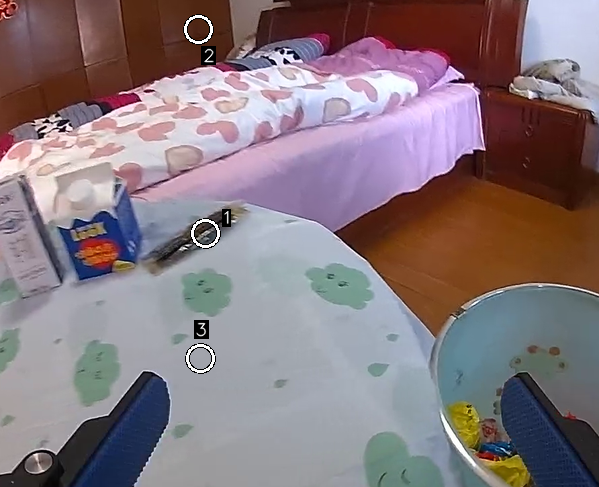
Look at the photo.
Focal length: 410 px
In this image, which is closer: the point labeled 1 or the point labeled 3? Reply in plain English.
The point labeled 3, it seems.

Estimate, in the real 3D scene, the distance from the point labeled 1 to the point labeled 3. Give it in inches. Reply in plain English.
Looks like 6.6 inches.

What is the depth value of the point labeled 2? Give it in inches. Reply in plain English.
Looks like 132.7 inches.

